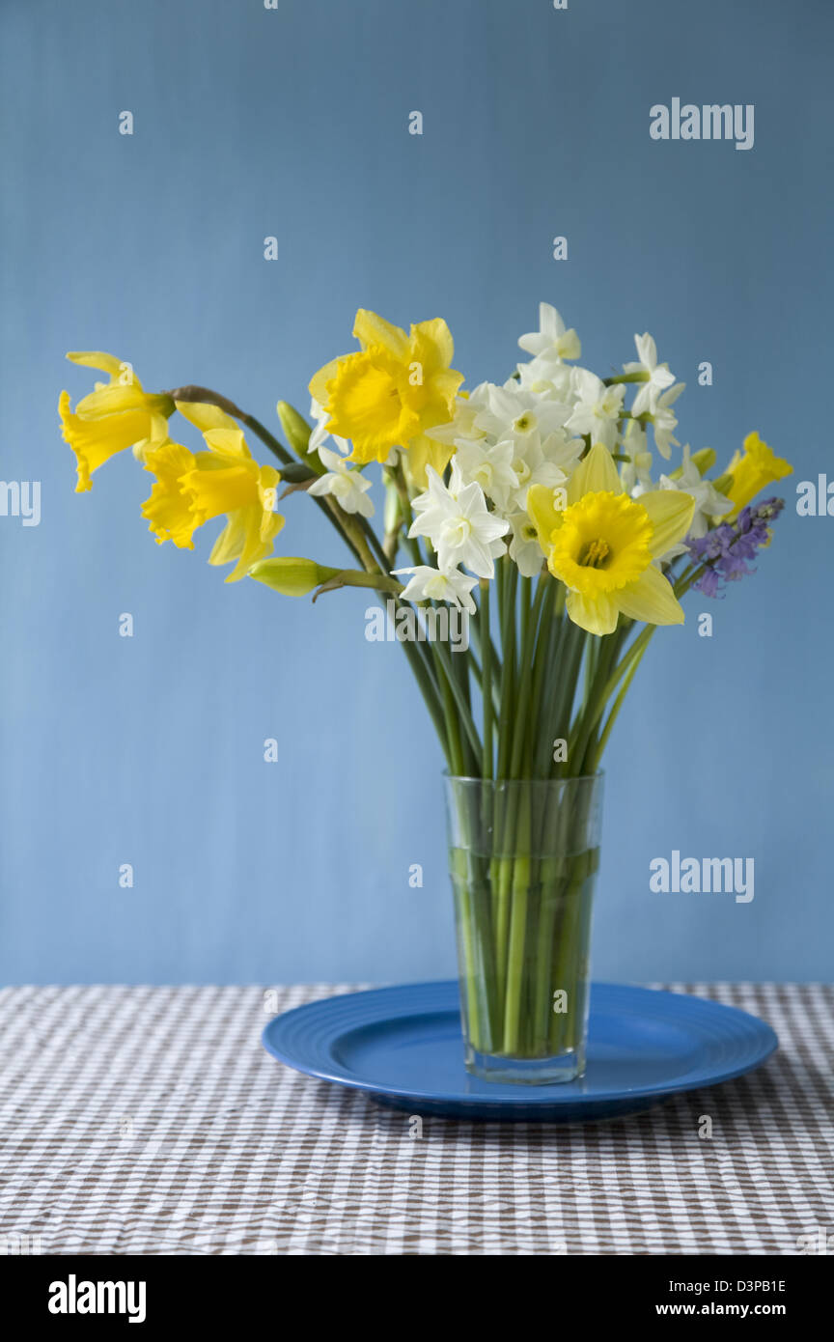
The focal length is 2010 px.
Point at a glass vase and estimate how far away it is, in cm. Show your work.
Location: (523, 922)
Opposite edges: (523, 780), (526, 1083)
Size in pixels = √((526 − 523)² + (1083 − 780)²) = 303 px
Actual size ≈ 16.0 cm
Depth = focal length × actual size ÷ size in pixels = 2010 × 16.0 ÷ 303 = 106.1 cm
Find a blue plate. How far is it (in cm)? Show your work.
Location: (440, 1082)
Opposite edges: (267, 1049), (770, 1053)
Size in pixels = √((770 − 267)² + (1053 − 1049)²) = 503 px
Actual size ≈ 28.4 cm
Depth = focal length × actual size ÷ size in pixels = 2010 × 28.4 ÷ 503 = 113.5 cm
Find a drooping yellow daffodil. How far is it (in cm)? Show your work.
Location: (610, 545)
Opposite edges: (576, 467), (647, 623)
Size in pixels = √((647 − 576)² + (623 − 467)²) = 171 px
Actual size ≈ 8.2 cm
Depth = focal length × actual size ÷ size in pixels = 2010 × 8.2 ÷ 171 = 96.4 cm
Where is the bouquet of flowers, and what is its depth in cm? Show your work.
Location: (493, 567)
Opposite edges: (359, 314), (579, 1071)
Size in pixels = √((579 − 359)² + (1071 − 314)²) = 788 px
Actual size ≈ 41.2 cm
Depth = focal length × actual size ÷ size in pixels = 2010 × 41.2 ÷ 788 = 105.1 cm
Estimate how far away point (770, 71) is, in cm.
150.7
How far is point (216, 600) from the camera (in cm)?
155.6
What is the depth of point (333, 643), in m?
1.550
